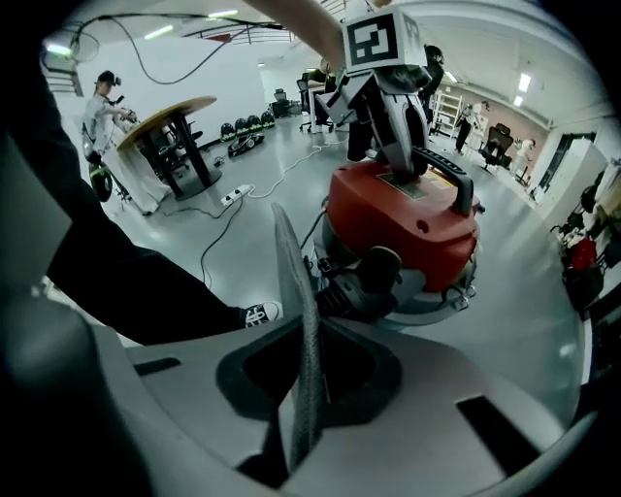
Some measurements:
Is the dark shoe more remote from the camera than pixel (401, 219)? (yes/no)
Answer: Yes.
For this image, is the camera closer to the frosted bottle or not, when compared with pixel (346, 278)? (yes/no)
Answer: I can't tell, because I don't see any frosted bottle.
